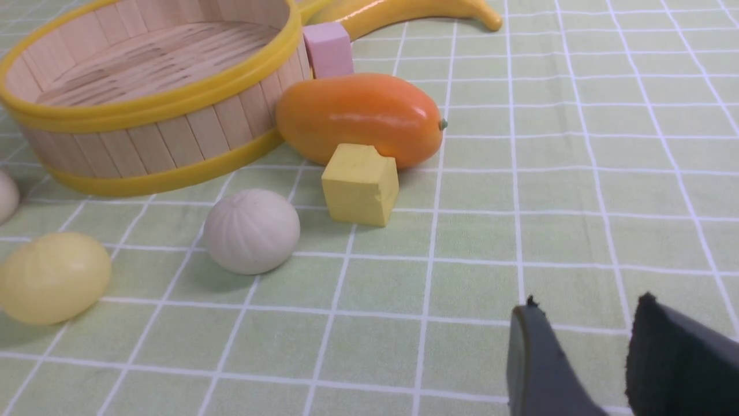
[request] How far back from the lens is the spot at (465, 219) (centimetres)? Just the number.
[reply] 30.4
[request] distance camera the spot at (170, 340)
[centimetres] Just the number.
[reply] 26.5
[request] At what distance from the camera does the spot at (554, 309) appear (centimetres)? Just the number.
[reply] 25.3
